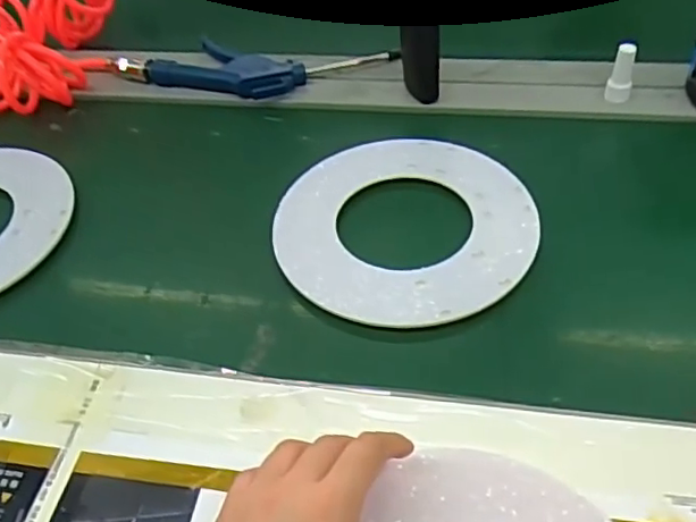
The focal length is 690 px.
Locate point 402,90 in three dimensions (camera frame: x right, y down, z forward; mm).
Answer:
(50, -158, 633)

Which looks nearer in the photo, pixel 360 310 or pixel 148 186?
pixel 360 310

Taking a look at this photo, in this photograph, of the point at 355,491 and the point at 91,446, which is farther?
the point at 91,446

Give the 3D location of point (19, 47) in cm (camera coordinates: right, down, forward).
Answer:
(-29.8, -19.4, 62.3)

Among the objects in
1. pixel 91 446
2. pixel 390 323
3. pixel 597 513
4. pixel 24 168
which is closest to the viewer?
pixel 597 513

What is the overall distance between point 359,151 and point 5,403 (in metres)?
0.320

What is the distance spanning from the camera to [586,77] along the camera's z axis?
61.0cm

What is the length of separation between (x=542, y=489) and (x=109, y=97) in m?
0.526

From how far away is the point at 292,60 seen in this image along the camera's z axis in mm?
662

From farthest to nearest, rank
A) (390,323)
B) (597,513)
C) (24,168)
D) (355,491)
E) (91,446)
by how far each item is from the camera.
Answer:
(24,168) → (390,323) → (91,446) → (597,513) → (355,491)

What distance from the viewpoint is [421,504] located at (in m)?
0.357

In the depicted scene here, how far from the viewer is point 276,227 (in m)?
0.516

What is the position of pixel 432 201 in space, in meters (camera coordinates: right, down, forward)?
(0.067, -0.048, 0.550)

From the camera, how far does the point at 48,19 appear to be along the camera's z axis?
2.272 feet

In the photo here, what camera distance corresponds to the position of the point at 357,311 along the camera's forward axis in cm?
46.2

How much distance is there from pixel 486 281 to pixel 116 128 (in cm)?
38.2

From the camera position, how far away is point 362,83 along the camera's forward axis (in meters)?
0.643

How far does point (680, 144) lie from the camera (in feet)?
1.969

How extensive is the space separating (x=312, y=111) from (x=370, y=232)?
5.92 inches

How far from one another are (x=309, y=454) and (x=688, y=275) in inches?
19.37

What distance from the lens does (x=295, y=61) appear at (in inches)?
26.03

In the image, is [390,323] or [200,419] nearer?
[200,419]
